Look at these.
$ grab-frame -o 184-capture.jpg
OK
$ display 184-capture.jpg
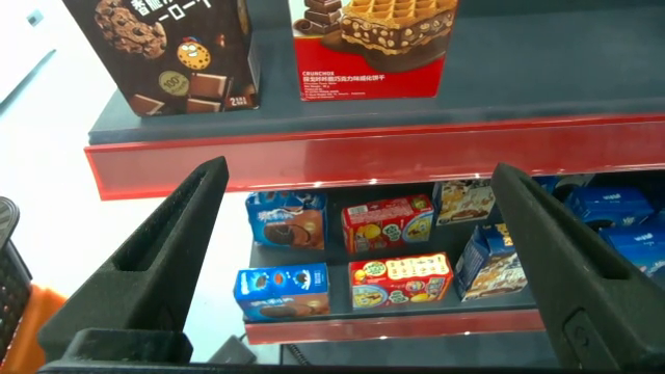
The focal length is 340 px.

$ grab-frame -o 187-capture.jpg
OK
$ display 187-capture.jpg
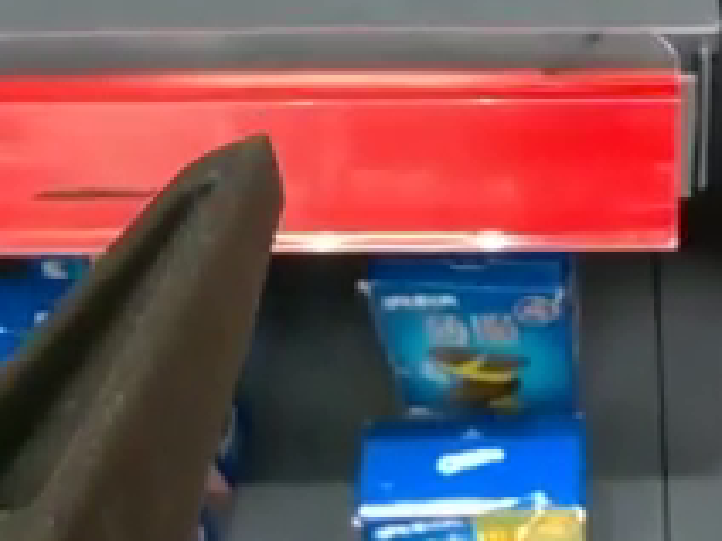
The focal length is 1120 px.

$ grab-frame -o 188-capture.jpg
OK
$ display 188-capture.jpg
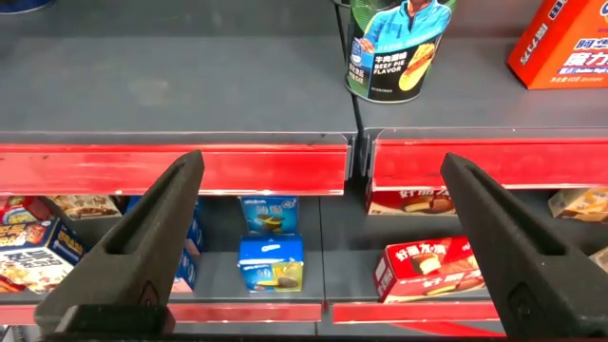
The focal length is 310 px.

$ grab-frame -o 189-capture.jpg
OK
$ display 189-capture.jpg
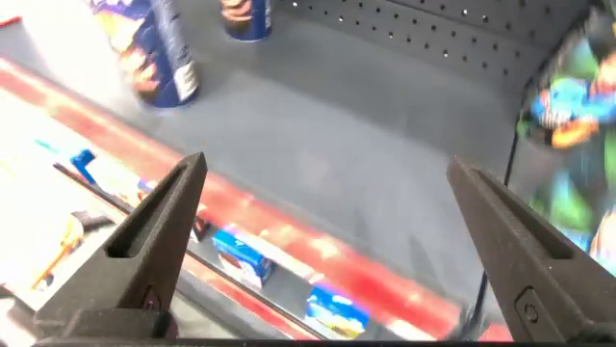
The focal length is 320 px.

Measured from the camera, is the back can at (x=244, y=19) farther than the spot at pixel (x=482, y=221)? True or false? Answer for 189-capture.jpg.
True.
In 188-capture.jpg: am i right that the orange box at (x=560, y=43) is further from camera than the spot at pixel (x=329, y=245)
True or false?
False.
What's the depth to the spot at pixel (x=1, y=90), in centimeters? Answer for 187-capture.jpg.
About 26.0 cm.
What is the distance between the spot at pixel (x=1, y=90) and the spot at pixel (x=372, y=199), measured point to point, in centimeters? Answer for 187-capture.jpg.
Around 8.1 cm, point to point.
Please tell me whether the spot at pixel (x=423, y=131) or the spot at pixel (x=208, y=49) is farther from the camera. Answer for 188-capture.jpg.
The farther one is the spot at pixel (x=208, y=49).
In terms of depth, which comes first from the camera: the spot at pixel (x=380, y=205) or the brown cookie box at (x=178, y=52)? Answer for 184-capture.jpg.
The brown cookie box at (x=178, y=52), it seems.
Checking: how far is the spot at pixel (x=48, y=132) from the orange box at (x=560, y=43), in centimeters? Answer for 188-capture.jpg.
roughly 38.6 cm
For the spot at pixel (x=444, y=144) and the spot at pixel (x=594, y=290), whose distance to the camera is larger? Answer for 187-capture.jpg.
The spot at pixel (x=594, y=290).
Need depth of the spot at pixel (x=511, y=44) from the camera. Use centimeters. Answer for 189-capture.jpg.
The spot at pixel (x=511, y=44) sits about 36.7 cm away.
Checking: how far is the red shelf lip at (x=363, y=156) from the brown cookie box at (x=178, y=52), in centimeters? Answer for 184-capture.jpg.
I get 12.7 cm.
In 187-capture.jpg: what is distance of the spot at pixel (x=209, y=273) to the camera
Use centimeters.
About 10.8 cm.
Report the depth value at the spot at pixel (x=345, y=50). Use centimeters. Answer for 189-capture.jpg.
Depth: 42.7 cm.
